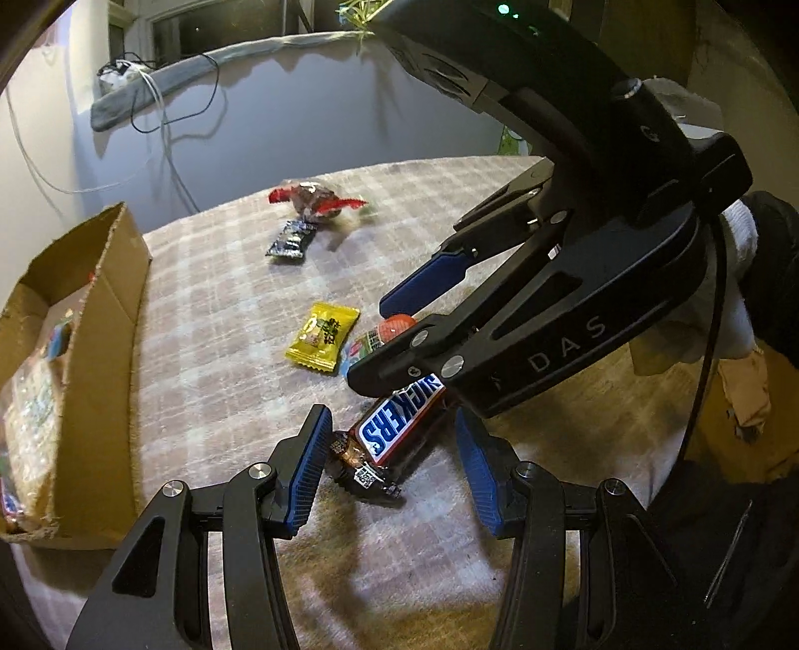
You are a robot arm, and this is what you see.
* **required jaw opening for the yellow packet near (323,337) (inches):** 1.0
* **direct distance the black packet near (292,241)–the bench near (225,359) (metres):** 0.103
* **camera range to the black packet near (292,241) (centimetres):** 21.6
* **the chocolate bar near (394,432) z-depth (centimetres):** 12.4
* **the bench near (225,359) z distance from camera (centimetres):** 16.1
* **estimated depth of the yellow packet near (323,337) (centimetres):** 16.6
